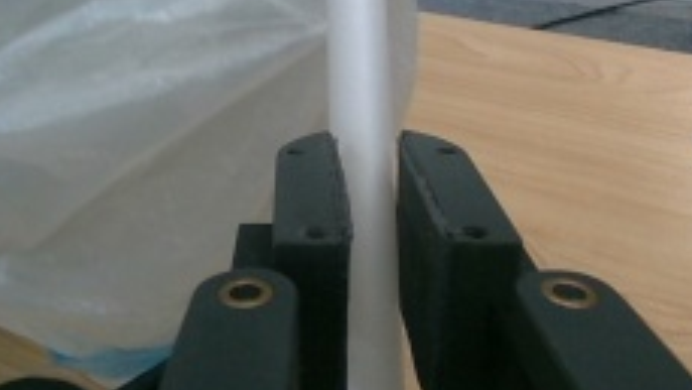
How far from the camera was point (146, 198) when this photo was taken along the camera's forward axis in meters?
0.185

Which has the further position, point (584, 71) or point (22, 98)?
point (584, 71)

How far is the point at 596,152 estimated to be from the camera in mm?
402

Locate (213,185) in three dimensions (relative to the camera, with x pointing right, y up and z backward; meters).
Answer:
(-0.038, 0.003, -0.183)

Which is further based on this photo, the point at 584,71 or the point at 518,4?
the point at 518,4

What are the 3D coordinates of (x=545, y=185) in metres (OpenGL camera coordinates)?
(0.115, 0.006, -0.388)

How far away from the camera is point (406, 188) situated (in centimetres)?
9.5

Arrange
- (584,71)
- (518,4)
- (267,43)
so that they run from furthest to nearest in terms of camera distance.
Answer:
(518,4) > (584,71) > (267,43)

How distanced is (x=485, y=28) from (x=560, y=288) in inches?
18.48

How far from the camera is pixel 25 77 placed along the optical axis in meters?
0.154

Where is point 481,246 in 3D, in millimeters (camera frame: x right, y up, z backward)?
(15, -6, -77)

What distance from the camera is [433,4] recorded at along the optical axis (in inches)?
69.00

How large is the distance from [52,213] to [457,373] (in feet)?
0.449

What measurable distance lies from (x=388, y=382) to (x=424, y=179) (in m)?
0.028

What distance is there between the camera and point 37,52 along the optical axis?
153mm

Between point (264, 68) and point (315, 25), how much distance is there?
0.052ft

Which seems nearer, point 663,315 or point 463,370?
point 463,370

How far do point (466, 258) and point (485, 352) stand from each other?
1.2cm

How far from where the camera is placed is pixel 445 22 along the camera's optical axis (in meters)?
0.531

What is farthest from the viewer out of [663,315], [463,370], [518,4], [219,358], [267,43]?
[518,4]

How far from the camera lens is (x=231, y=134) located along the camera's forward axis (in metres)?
0.173

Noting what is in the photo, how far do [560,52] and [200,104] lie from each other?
38.2 cm

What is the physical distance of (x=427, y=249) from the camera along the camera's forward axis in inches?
3.32
